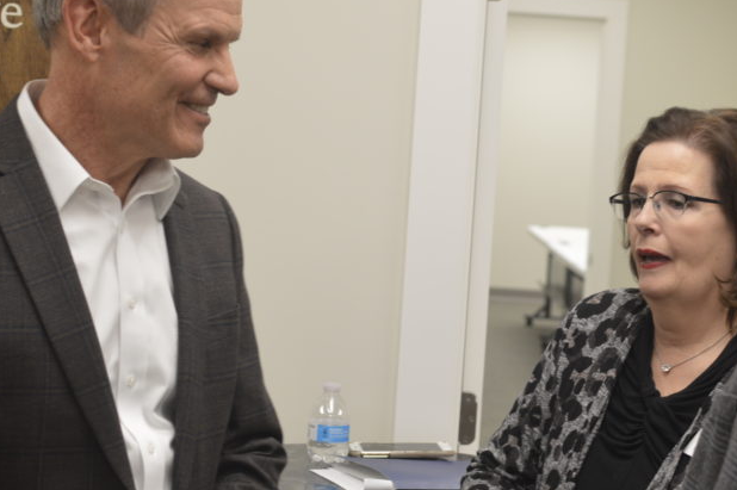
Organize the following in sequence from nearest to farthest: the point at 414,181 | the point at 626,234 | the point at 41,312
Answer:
the point at 41,312
the point at 626,234
the point at 414,181

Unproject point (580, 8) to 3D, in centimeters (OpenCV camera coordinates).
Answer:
(139, -155, 765)

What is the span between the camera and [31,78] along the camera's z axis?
8.53 feet

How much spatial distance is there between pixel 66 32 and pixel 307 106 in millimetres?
1329

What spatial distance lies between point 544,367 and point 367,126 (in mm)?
994

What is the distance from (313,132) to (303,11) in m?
0.29

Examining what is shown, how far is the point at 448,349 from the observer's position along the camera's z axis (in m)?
2.80

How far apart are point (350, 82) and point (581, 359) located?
3.59 feet

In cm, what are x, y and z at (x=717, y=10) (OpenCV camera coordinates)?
(234, -158, 778)

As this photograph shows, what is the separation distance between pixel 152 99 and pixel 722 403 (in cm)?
83

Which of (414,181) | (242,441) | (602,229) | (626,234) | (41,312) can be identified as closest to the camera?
(41,312)

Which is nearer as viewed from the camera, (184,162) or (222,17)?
(222,17)

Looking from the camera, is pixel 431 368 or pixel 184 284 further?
pixel 431 368

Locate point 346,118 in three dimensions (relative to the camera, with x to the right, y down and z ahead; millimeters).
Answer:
(-52, -300, 2781)

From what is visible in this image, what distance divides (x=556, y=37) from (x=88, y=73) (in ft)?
37.8

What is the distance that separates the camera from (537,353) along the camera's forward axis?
362 inches

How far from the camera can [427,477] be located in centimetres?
244

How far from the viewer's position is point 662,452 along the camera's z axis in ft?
5.75

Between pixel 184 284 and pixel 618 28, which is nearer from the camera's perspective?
pixel 184 284

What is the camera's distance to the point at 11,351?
1345 mm

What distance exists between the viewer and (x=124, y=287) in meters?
1.49

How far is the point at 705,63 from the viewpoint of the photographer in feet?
25.4

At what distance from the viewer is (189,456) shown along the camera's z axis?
1502 millimetres
